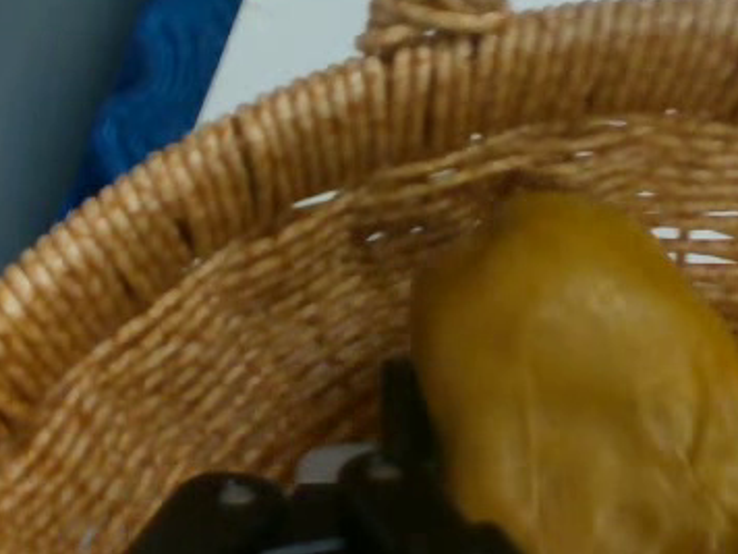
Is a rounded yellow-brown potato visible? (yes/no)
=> Yes.
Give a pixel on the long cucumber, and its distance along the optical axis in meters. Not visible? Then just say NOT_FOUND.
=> NOT_FOUND
